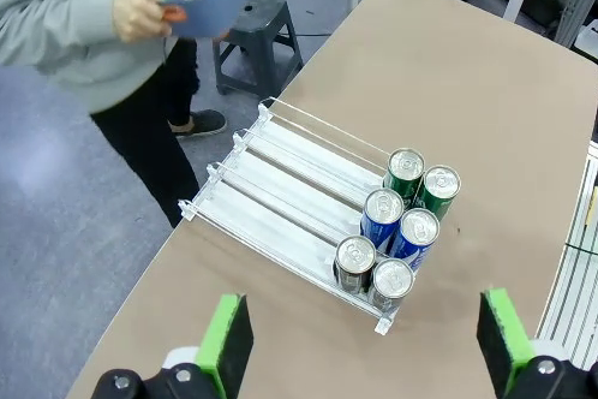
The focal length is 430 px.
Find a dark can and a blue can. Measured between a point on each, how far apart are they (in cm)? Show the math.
Dark can: at (440, 186), depth ≈ 58.1 cm
Blue can: at (383, 207), depth ≈ 55.9 cm
Gap in the image plane ≈ 8.2 cm
Depth gap = 58.1 - 55.9 = 2.2 cm
Total distance = √(gap in the image plane² + depth gap²) = √(8.2² + 2.2²) = 8.5 cm
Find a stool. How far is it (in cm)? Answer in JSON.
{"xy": [263, 18], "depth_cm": 160.9}
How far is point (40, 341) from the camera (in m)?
1.264
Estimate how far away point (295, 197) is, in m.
0.705
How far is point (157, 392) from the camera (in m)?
0.087
